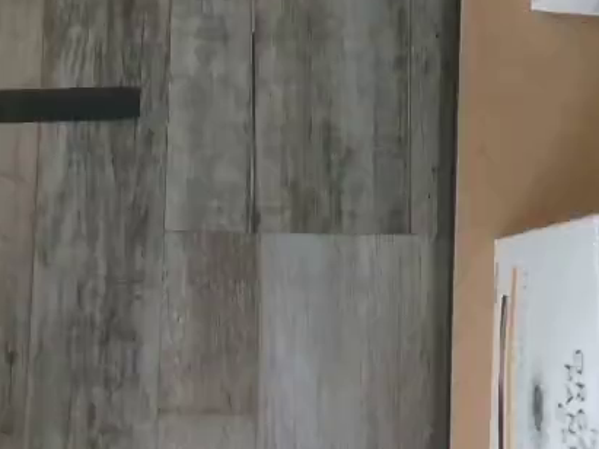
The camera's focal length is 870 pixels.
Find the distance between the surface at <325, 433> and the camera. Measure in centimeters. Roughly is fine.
It's about 47 cm away.
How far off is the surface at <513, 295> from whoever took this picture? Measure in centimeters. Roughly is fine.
That's 34 cm.
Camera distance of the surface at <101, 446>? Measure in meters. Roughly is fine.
Around 0.48 m.
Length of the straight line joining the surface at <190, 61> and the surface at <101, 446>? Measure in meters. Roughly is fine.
Best guess: 0.21 m.
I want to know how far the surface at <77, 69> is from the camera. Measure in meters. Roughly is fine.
I'd estimate 0.49 m.
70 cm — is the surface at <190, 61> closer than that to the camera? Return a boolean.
true
